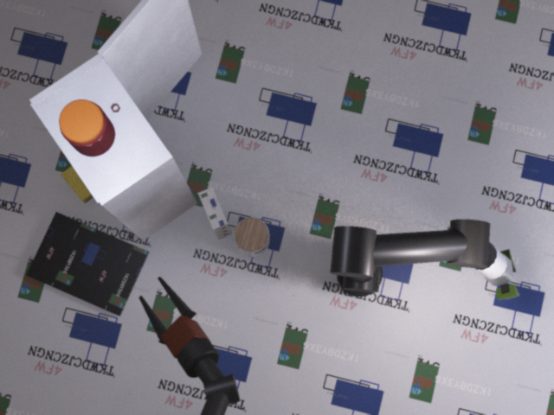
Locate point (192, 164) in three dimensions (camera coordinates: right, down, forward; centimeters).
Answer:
(-20.9, -10.6, 235.3)

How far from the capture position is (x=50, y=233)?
2312mm

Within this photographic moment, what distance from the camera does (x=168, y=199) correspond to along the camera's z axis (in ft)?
6.865

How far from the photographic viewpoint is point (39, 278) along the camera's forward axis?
229.4 cm

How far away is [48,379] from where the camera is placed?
2.272 metres

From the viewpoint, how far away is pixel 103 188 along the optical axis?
1.789 metres

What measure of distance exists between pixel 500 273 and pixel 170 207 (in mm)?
755

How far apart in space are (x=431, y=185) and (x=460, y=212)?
9.7 centimetres

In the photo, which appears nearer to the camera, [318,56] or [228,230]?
[228,230]

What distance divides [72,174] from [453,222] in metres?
0.938

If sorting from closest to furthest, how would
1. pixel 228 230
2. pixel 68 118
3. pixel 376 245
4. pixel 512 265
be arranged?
pixel 68 118, pixel 376 245, pixel 512 265, pixel 228 230

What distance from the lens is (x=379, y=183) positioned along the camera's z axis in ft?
7.689

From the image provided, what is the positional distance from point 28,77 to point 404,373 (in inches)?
46.78

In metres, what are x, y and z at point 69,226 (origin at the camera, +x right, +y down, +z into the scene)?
(-0.506, 0.045, 2.314)

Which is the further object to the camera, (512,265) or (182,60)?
(182,60)

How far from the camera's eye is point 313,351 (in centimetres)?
228.0

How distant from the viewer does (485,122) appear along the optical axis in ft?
7.766
